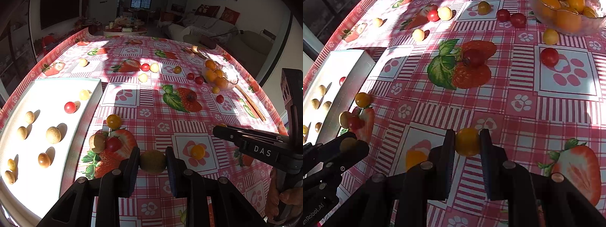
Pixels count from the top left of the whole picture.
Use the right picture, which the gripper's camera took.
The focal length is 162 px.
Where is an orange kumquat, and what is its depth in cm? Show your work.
Location: (466, 142)
Endpoints: (467, 127), (467, 156)
Apparent span = 156 - 127 = 29 px
Physical span ~ 2.3 cm
Depth = focal length * physical span / apparent span = 162 * 2.3 / 29 = 12.8 cm
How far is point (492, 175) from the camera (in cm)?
7.4
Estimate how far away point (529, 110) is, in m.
0.139
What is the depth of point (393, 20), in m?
0.323
